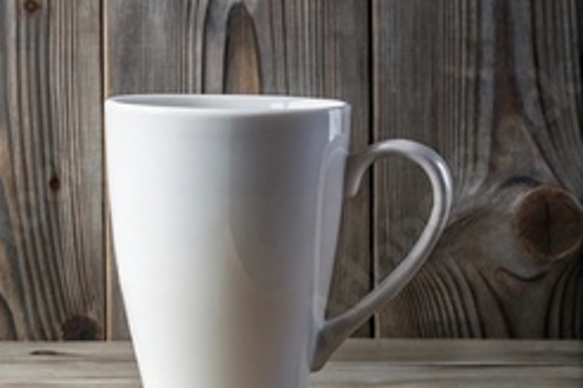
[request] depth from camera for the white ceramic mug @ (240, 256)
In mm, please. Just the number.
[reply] 847
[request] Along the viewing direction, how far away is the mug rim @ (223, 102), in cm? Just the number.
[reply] 92.7
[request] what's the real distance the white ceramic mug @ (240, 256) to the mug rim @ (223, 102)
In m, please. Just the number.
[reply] 0.100
